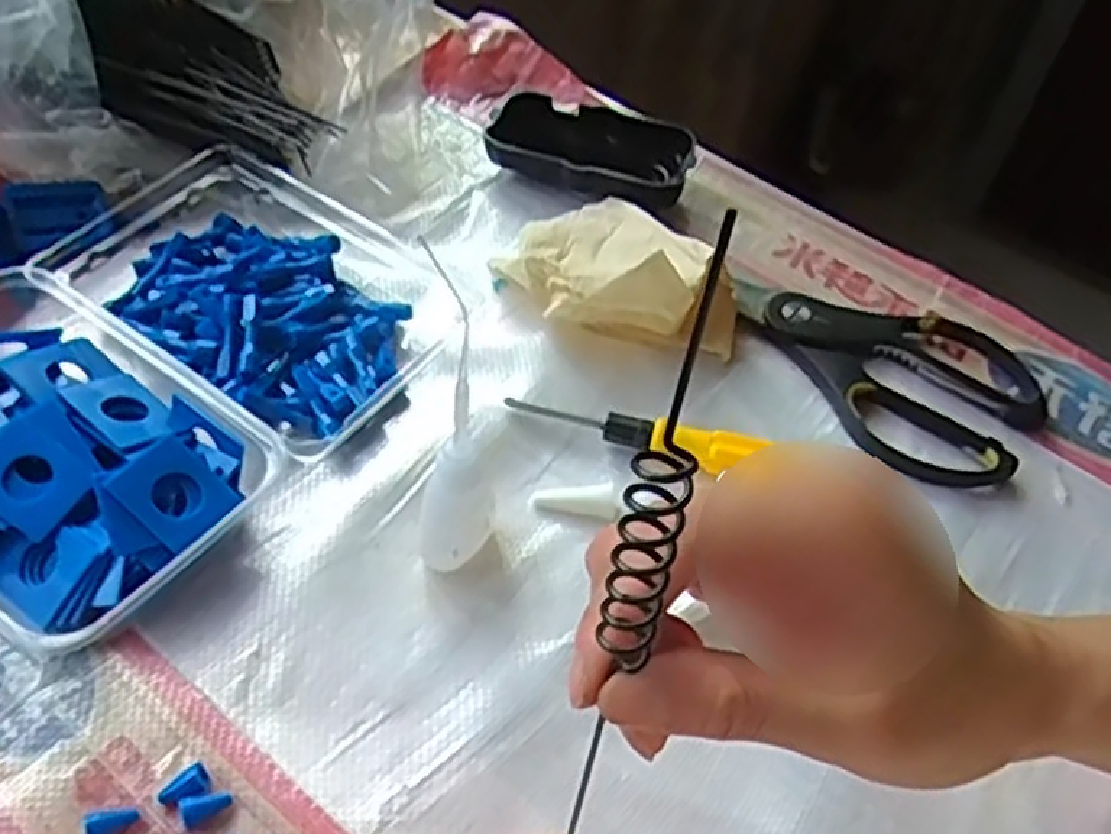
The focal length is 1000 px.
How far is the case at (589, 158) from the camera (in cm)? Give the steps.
Endpoints: (485, 128), (685, 180)
Real span ≈ 11.1 cm
Span in the image = √((685 − 485)² + (180 − 128)²) = 207 px
Distance = focal length × real span / span in the image = 1000 × 11.1 / 207 = 53.6 cm
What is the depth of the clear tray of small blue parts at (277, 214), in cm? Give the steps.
Endpoints: (118, 202), (407, 388)
Real span ≈ 15.8 cm
Span in the image = √((407 − 118)² + (388 − 202)²) = 344 px
Distance = focal length × real span / span in the image = 1000 × 15.8 / 344 = 45.9 cm
